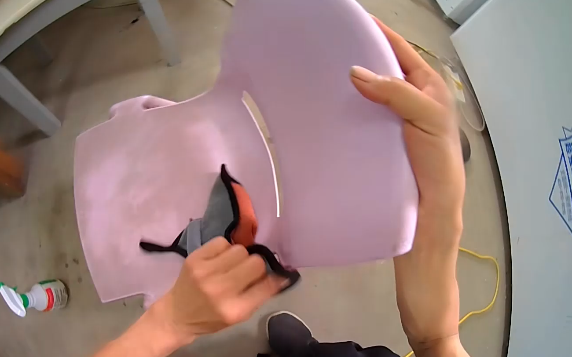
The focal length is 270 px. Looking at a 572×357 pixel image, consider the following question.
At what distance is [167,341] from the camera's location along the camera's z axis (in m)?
0.21

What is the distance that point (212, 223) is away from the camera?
1.021ft

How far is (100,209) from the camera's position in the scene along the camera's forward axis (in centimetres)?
30.8

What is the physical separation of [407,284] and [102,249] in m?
0.36

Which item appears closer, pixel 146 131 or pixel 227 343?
pixel 146 131

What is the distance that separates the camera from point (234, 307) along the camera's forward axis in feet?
0.67

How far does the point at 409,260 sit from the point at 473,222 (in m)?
0.83

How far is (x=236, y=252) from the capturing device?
234mm

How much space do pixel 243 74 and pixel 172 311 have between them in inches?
11.77

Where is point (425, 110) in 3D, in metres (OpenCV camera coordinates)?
(0.072, -0.038, 0.126)

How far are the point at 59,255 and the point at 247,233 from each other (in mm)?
558

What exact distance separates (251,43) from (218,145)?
0.15 metres

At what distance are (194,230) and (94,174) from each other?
18.3cm

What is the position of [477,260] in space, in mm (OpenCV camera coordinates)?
(663, 250, 728)

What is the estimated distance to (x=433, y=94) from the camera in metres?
0.14

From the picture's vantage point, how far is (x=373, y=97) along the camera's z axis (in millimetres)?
143

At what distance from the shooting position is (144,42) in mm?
665

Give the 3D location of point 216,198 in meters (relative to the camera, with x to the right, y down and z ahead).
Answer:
(-0.087, 0.025, 0.334)

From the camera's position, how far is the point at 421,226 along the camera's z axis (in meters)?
0.16
